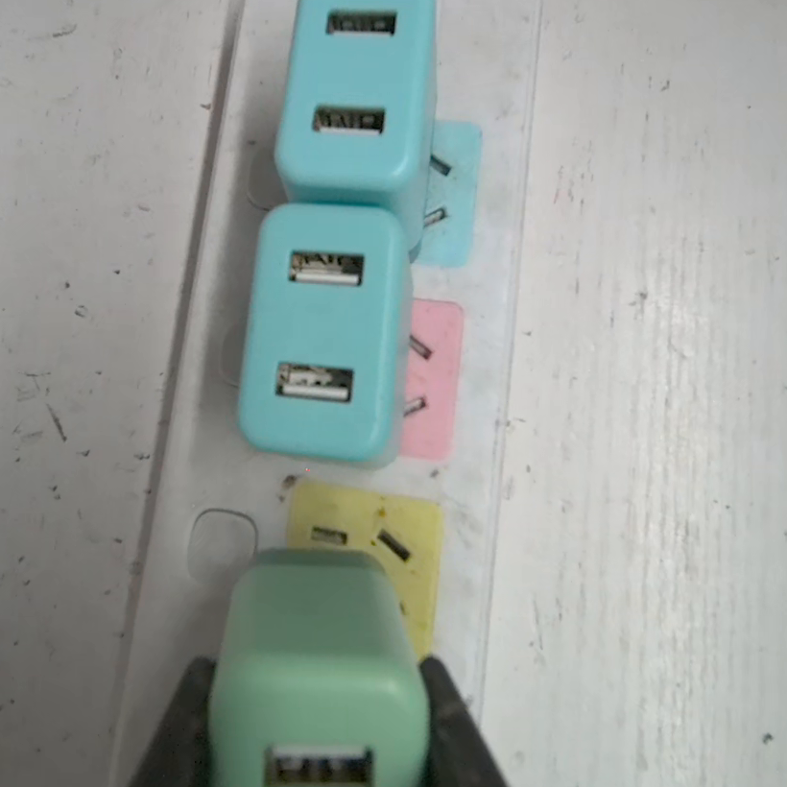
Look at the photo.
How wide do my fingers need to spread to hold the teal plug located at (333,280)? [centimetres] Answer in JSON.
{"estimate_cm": 2.7}
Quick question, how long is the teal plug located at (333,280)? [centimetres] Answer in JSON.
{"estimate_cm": 4.0}
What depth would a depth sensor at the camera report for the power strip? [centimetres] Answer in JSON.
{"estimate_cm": 14.4}
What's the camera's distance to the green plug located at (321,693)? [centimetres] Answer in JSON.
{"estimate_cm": 7.4}
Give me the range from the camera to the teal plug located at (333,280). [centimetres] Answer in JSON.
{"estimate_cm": 11.1}
